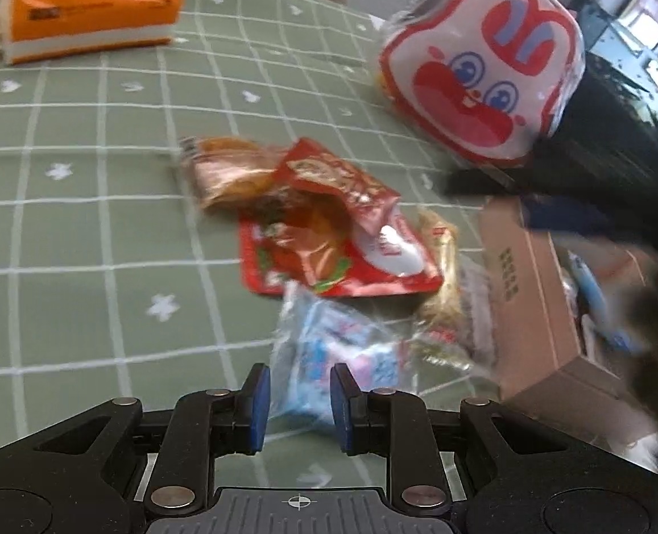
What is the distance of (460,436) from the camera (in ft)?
0.298

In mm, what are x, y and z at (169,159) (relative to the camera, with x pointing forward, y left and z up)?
(258, 103, 70)

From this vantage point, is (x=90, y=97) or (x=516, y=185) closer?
(x=516, y=185)

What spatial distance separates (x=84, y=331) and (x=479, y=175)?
0.626 feet

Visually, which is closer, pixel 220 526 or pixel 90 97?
pixel 220 526

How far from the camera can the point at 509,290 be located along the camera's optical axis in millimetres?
308

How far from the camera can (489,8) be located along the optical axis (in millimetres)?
339

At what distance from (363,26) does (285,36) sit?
0.135 meters

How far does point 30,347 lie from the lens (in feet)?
0.506

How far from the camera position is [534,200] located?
14.5 cm

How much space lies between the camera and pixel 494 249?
350 millimetres

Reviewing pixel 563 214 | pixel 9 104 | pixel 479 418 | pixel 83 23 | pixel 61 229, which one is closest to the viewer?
pixel 479 418

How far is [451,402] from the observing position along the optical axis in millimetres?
246

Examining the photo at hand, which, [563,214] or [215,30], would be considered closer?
[563,214]

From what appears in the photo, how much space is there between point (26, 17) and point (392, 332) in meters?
0.348

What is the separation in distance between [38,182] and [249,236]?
5.26 inches

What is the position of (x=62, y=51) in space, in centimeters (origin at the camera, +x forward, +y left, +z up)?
(26.5, 21.4, 17.8)

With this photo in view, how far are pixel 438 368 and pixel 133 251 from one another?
19.3cm

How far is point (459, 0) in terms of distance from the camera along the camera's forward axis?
347 millimetres

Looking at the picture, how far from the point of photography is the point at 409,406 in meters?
0.095

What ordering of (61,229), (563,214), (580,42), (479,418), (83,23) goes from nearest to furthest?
(479,418)
(563,214)
(61,229)
(83,23)
(580,42)

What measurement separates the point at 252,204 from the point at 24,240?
0.136 m

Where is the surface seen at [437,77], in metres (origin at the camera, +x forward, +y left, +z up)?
(0.390, -0.112, 0.190)
